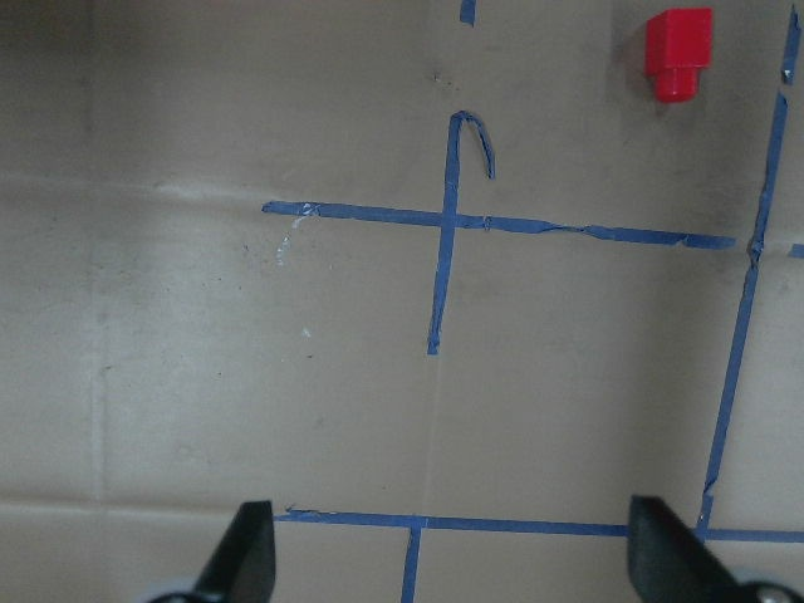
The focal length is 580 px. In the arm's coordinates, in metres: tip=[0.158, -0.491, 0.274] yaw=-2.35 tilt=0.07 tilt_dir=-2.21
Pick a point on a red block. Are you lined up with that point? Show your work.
Red block: pixel (677, 47)
Where the gripper would land: (397, 341)
Gap right in the image ≈ 0.189 m
Gap up in the image ≈ 0.198 m
Image right, in the arm's axes = (cos(yaw), sin(yaw)) = (cos(-2.35), sin(-2.35)) = (-0.703, -0.711)
Image up, in the arm's axes = (-sin(yaw), cos(yaw)) = (0.711, -0.703)
Move = gap right · image right + gap up · image up = 0.189 · (-0.703, -0.711) + 0.198 · (0.711, -0.703) = (0.008, -0.274) m
Goal = tip + move = (0.158, -0.491) + (0.008, -0.274) = (0.166, -0.765) m
Length of the move = √(0.008² + (-0.274)²) = 0.274 m
Lined up (within 0.02 m)? 0.274 ≥ 0.02, so no
